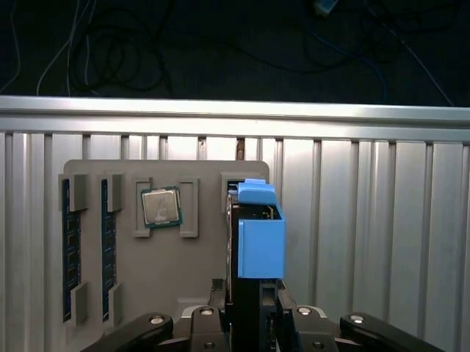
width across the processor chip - 35 mm.
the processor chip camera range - 281 mm.
